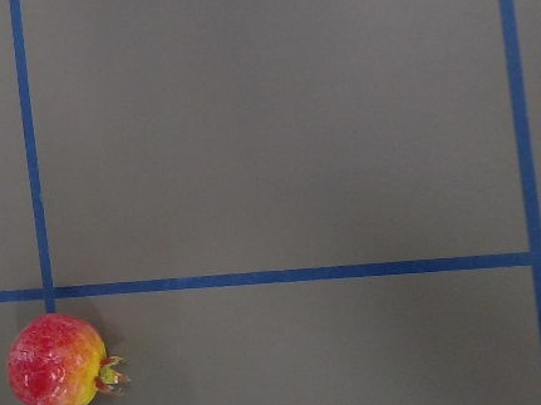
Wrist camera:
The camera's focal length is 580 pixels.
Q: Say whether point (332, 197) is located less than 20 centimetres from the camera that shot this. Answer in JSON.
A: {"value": false}
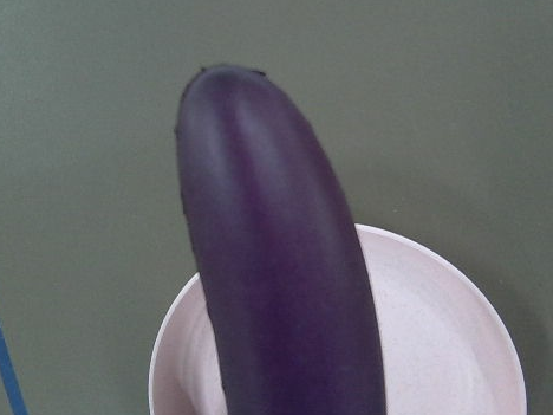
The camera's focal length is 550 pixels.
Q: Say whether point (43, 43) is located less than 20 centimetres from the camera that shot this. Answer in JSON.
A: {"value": false}
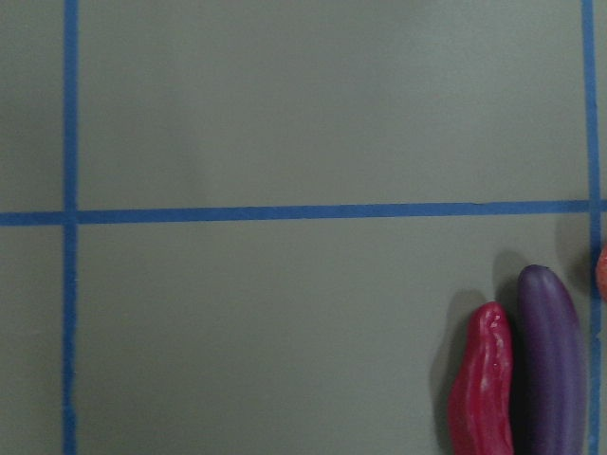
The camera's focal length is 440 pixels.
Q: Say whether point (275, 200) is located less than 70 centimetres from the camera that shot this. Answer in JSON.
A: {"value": true}
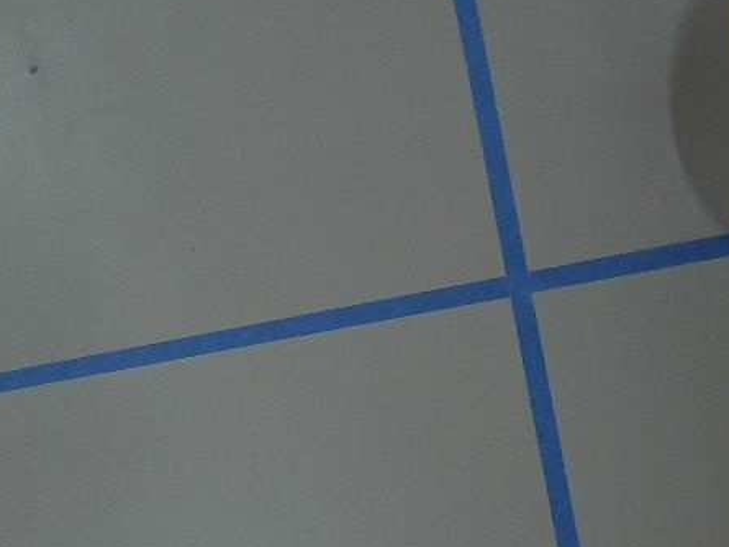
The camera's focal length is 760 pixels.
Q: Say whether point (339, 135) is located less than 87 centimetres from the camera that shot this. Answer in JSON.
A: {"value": true}
